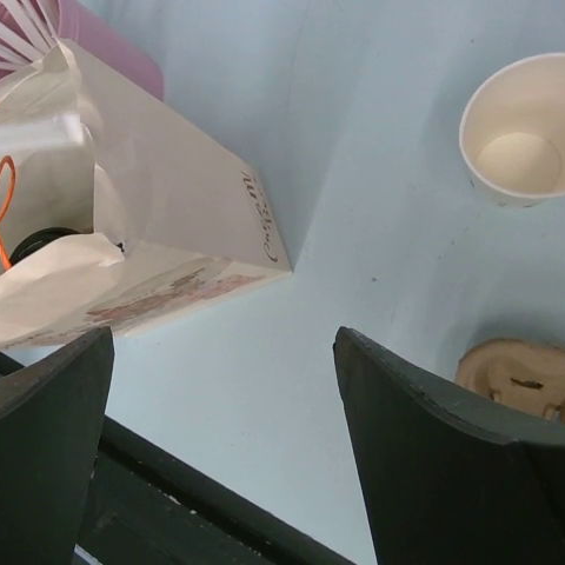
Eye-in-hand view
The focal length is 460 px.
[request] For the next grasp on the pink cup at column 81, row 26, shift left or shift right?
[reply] left
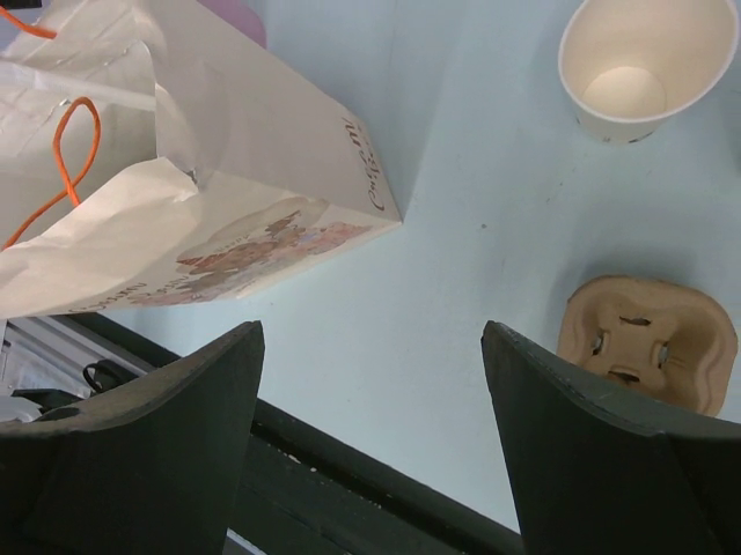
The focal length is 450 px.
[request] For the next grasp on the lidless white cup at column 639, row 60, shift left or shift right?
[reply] right
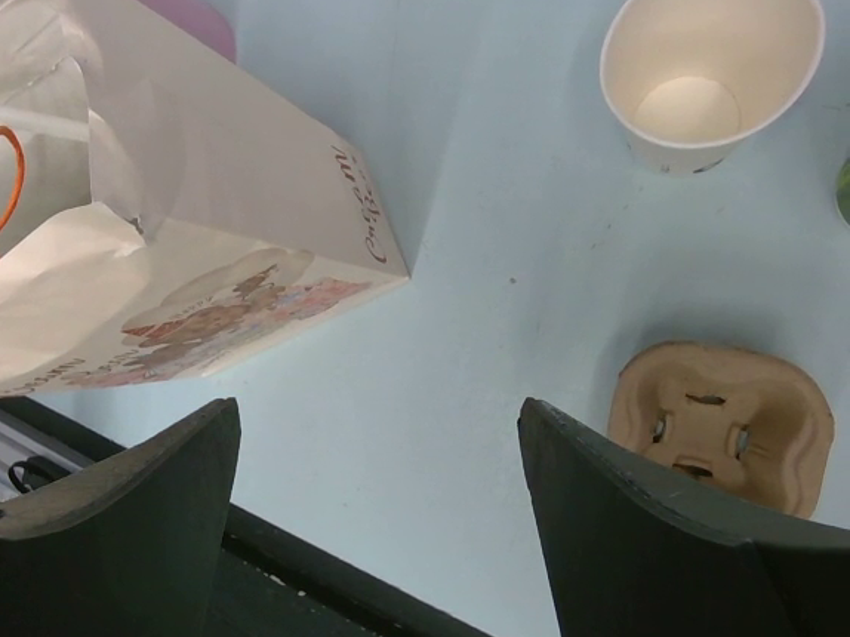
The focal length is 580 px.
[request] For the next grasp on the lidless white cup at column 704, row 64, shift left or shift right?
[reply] right
